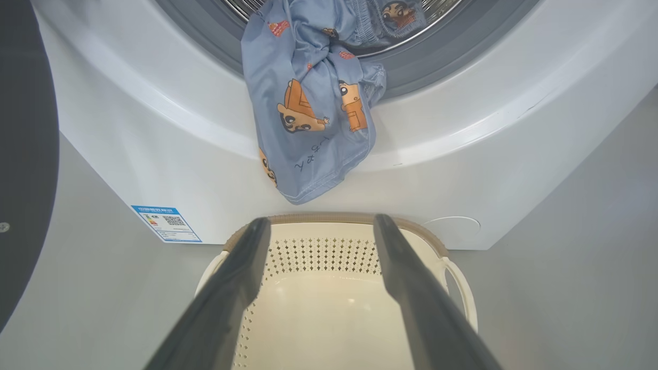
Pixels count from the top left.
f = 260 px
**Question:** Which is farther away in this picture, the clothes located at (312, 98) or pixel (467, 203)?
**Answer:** Pixel (467, 203).

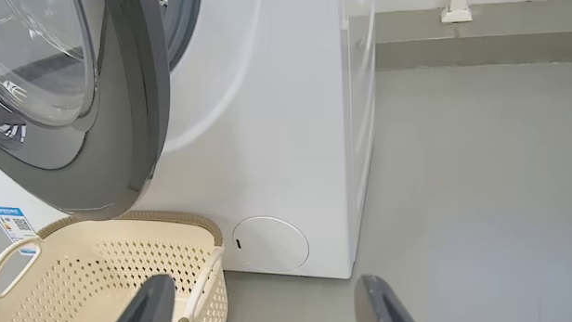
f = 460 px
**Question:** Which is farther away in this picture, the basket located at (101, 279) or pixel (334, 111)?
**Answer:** The basket located at (101, 279).

